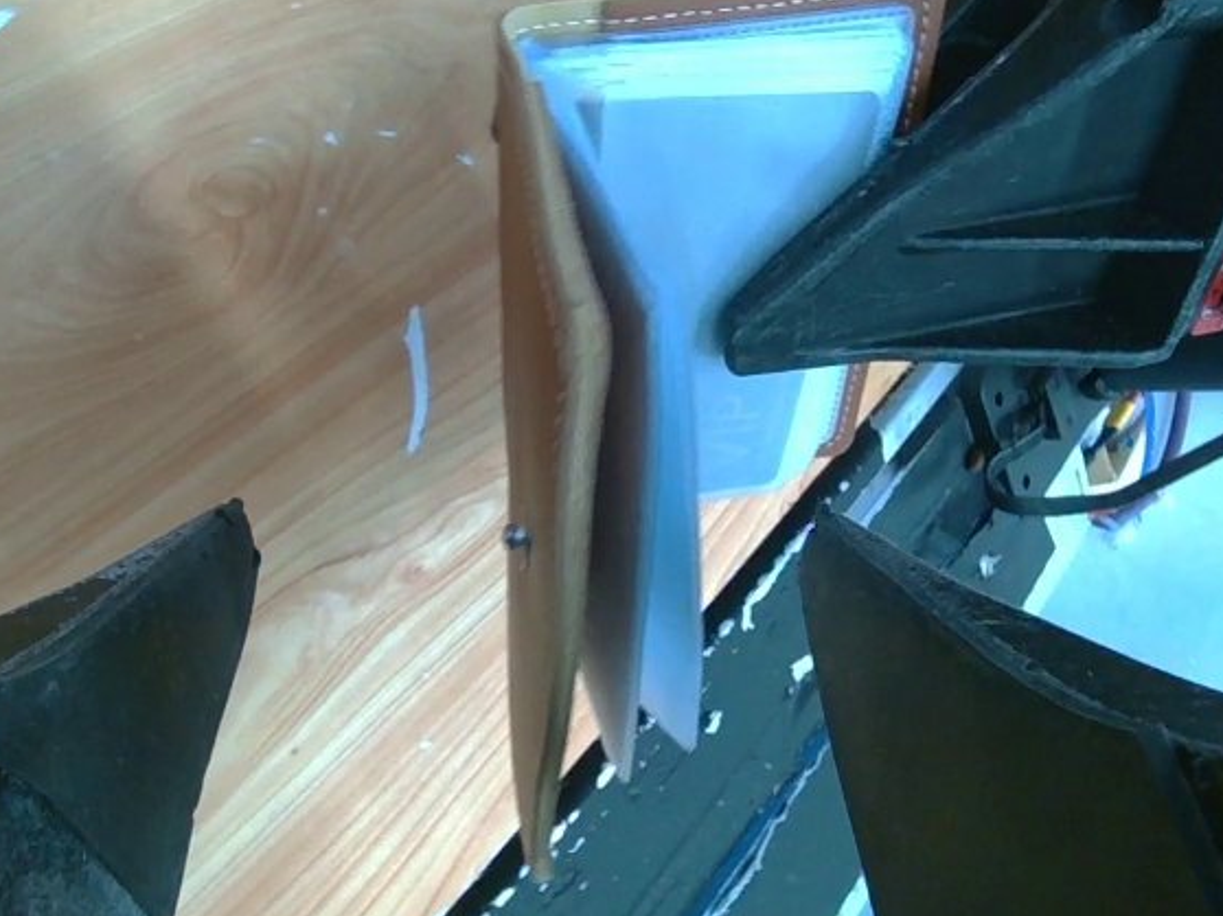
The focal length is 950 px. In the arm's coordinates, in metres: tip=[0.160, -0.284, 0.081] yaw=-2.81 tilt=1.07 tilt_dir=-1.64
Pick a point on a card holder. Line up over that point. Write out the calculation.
Card holder: at (702, 108)
Where the gripper would land: (527, 530)
Gap right in the image ≈ 0.016 m
Gap up in the image ≈ 0.066 m
Image right, in the arm's axes = (cos(yaw), sin(yaw)) = (cos(-2.81), sin(-2.81)) = (-0.946, -0.326)
Image up, in the arm's axes = (-sin(yaw), cos(yaw)) = (0.326, -0.946)
Move = gap right × image right + gap up × image up = 0.016 × (-0.946, -0.326) + 0.066 × (0.326, -0.946) = (0.006, -0.068) m
Target = tip + move = (0.160, -0.284) + (0.006, -0.068) = (0.166, -0.352) m
Distance to move = √(0.006² + (-0.068)²) = 0.068 m
Lined up before the move (within 0.02 m)? 0.068 ≥ 0.02, so no
